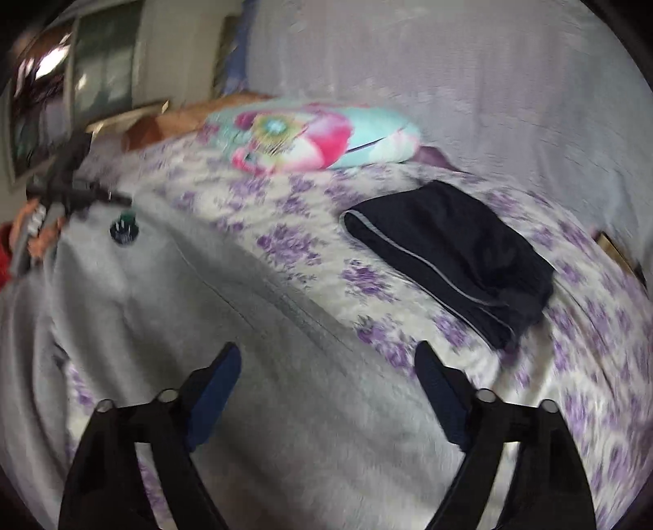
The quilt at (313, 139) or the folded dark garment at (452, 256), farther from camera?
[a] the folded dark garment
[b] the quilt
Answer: [b]
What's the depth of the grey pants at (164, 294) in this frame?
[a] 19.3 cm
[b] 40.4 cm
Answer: [a]
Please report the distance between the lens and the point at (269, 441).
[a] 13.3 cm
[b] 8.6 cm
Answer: [a]
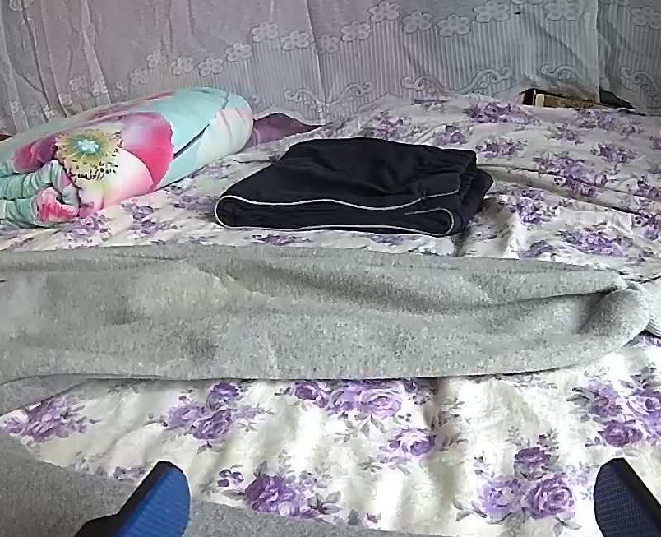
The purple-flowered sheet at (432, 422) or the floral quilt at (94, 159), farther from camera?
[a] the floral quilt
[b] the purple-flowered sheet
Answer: [a]
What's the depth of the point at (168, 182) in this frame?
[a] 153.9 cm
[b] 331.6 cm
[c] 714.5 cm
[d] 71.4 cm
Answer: [d]
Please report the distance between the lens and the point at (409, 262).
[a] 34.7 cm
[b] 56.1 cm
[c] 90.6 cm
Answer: [a]
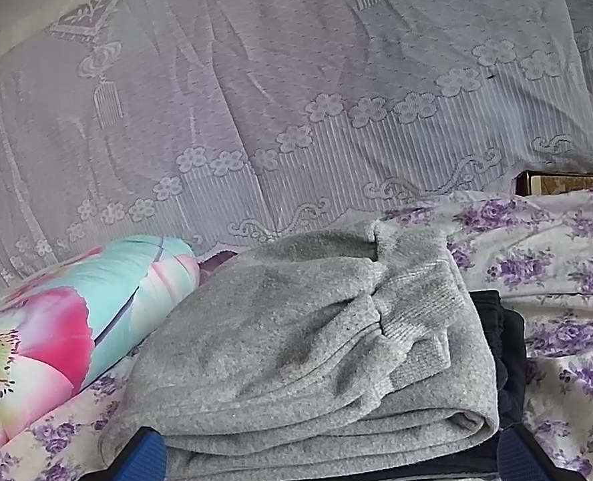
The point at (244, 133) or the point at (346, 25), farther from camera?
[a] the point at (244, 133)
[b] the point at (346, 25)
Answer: [a]
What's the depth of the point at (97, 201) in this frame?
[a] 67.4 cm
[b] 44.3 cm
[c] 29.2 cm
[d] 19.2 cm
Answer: [a]
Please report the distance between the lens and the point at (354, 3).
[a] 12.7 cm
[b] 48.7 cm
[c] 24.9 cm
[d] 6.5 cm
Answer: [b]
